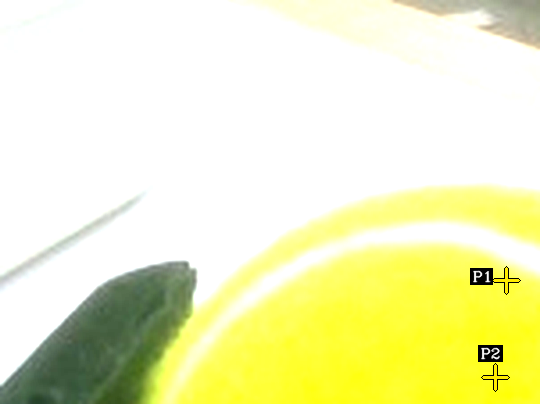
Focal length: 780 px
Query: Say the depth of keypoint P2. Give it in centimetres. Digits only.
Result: 5.2
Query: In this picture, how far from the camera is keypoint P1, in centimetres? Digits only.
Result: 5.5
